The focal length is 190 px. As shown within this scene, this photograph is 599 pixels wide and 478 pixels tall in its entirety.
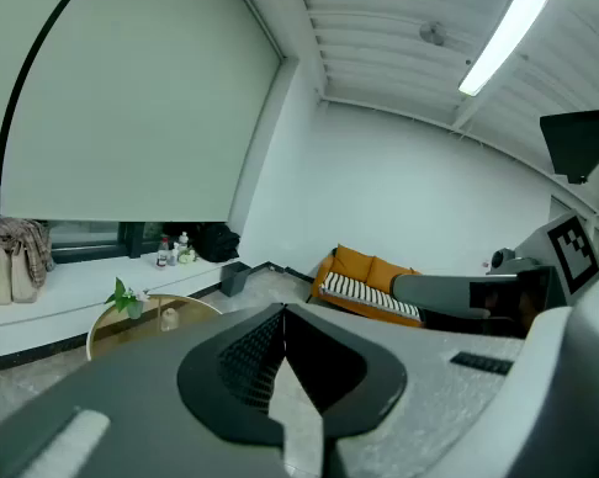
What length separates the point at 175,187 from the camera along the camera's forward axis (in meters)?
1.11

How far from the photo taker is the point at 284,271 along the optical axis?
2830 millimetres

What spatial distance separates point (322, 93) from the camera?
87.37 inches

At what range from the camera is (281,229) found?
2.79m

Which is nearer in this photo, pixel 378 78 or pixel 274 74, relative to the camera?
pixel 274 74

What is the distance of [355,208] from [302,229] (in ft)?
2.66

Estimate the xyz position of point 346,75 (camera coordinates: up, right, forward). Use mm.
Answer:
(2158, 683, 1921)

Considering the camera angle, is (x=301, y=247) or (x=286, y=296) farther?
(x=301, y=247)

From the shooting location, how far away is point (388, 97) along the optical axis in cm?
208.7

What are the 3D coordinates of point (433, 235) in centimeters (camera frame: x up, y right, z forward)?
(0.5, 181.8, 227.5)

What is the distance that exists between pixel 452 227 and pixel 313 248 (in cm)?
198.7

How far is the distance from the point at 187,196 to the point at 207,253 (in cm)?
50.0

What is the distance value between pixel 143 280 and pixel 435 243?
3.11 metres

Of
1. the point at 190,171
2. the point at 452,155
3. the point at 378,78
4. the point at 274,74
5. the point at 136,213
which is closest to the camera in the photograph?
the point at 136,213

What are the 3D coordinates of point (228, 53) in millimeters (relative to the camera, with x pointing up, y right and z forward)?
(1382, -513, 934)

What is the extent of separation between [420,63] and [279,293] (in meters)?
3.06

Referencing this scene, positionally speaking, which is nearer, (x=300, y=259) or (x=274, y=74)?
(x=274, y=74)

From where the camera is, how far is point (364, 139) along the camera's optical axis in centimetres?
236.7

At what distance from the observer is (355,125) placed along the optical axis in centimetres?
236.7

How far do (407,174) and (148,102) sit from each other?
9.283 feet

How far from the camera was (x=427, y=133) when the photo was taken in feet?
7.01

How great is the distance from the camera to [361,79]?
1.91 m

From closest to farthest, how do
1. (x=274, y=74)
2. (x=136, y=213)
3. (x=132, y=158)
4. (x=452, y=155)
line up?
(x=132, y=158) → (x=136, y=213) → (x=274, y=74) → (x=452, y=155)
